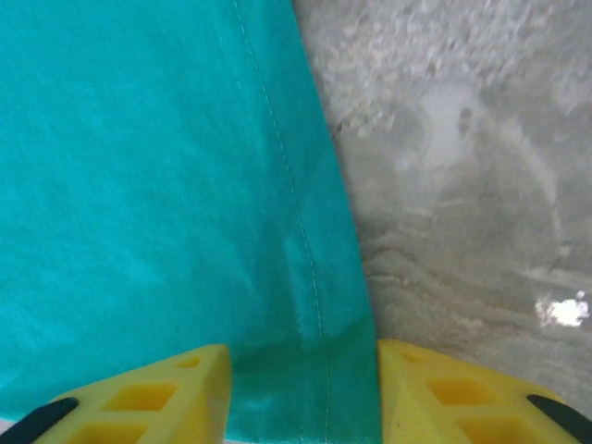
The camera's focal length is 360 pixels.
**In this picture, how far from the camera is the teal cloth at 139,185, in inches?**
4 inches

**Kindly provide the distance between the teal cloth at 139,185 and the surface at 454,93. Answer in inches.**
3 inches

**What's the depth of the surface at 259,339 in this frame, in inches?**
4 inches

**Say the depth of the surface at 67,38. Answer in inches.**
4 inches

